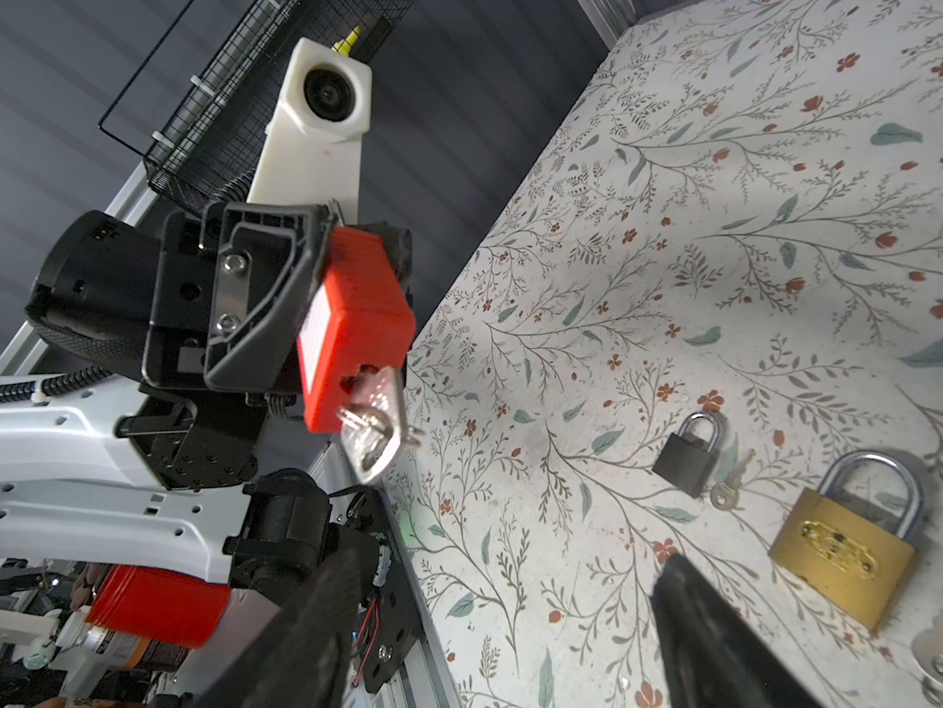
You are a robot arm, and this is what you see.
Q: With equal real widths, which would appear wider in the image: the white label at [319, 311] or the brass padlock at [852, 561]?
A. the brass padlock
B. the white label
A: B
Q: To reach the white label at [319, 311] from the image centre, should the gripper move towards or away from the image's left edge?
A. towards
B. away from
A: A
Q: Pulling a string tight with the white label at [319, 311] as the anchor and the brass padlock at [852, 561] as the far end, which way does it stretch in the image, right or left?
A. right
B. left
A: A
Q: If the camera fired its flash, would the white label at [319, 311] catch more of that light than the brass padlock at [852, 561]?
A. yes
B. no
A: A
Q: If the brass padlock at [852, 561] were reflected across the gripper in the camera view, which side of the gripper would it end up on, left or right?
A. right
B. left
A: B
Q: Pulling a blind down over this picture from the top, which disappears first: the white label at [319, 311] or the brass padlock at [852, 561]?
A. the brass padlock
B. the white label
A: B
